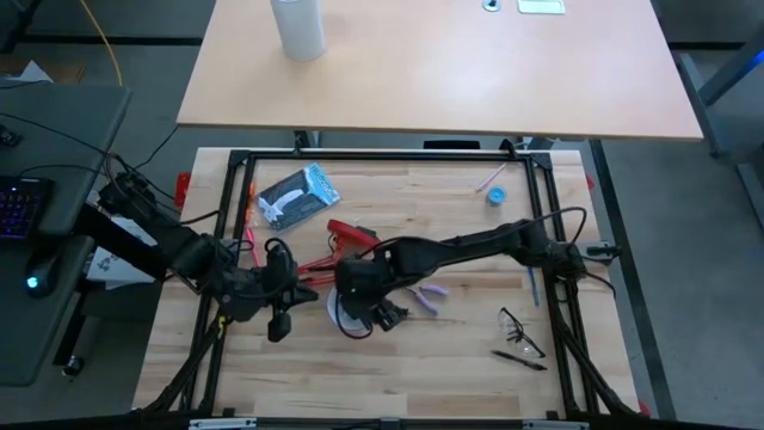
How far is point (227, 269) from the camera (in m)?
0.606
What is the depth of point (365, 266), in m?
0.671
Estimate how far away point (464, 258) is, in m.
0.663
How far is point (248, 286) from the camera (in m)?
0.576
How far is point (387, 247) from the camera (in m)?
0.693
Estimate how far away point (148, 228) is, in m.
0.619
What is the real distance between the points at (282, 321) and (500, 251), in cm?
39.7
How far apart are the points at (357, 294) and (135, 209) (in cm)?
41.5
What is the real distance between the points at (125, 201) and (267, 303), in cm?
29.5
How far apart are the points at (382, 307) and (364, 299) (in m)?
0.064
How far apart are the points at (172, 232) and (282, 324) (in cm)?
23.4
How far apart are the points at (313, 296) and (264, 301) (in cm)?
10.3
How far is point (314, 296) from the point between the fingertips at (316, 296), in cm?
1.3
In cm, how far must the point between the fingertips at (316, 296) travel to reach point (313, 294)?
1.4
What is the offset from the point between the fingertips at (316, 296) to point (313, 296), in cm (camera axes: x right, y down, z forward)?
-0.4, -0.3, -1.5
